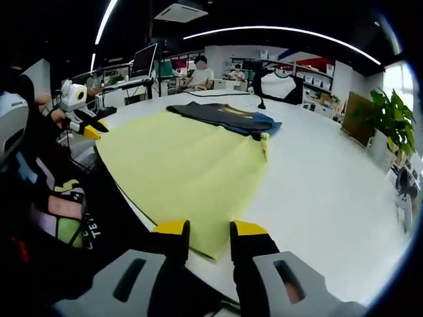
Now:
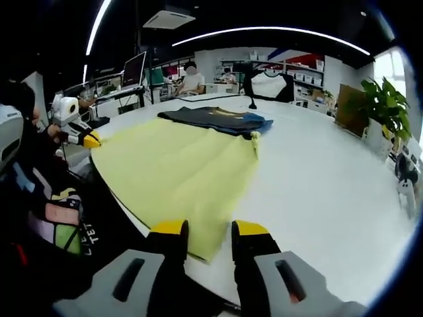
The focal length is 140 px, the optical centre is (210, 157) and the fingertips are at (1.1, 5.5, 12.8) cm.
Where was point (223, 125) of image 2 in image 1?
[233, 123]
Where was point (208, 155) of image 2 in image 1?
[217, 154]
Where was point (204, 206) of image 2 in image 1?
[213, 206]
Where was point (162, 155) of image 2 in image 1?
[170, 150]
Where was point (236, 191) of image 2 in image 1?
[245, 192]
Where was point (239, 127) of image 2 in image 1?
[249, 127]
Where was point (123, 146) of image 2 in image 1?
[131, 138]
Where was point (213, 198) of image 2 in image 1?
[222, 198]
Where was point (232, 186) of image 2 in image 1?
[241, 187]
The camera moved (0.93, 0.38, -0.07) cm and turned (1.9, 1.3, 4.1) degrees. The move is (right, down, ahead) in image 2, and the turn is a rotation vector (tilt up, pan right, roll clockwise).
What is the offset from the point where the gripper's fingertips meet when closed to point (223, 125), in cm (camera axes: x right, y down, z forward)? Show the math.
Same point in image 1: (233, 123)
Lens distortion: small
With the camera's turn undone = (233, 123) rotated by (-1.9, -1.3, -4.1) degrees = (227, 127)
Disparity in x = 227 − 223 = 4 px, too small to triangulate
Estimated depth ≈ 33.9 cm
Right of the camera ≈ 3.4 cm
Down from the camera ≈ -8.2 cm
From the fingertips = (right, down, depth) − fingertips = (3.4, -8.2, 33.9) − (1.1, 5.5, 12.8) = (2.3, -13.7, 21.1) cm
Would the fingertips close on that exact spot? no
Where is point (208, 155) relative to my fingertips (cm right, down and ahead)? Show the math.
Same point in image 1: (217, 154)
Lens distortion: small
With the camera's turn undone = (217, 154) rotated by (-1.9, -1.3, -4.1) degrees = (214, 158)
Disparity in x = 214 − 208 = 6 px, too small to triangulate
Estimated depth ≈ 22.6 cm
Right of the camera = (x − centre x) × depth / focal length = (208 − 210) × 22.6 / 140 = -0.3 cm
Down from the camera = (y − centre y) × depth / focal length = (155 − 157) × 22.6 / 140 = -0.3 cm
From the fingertips = (right, down, depth) − fingertips = (-0.3, -0.3, 22.6) − (1.1, 5.5, 12.8) = (-1.4, -5.8, 9.8) cm
Would the fingertips close on that exact spot? no
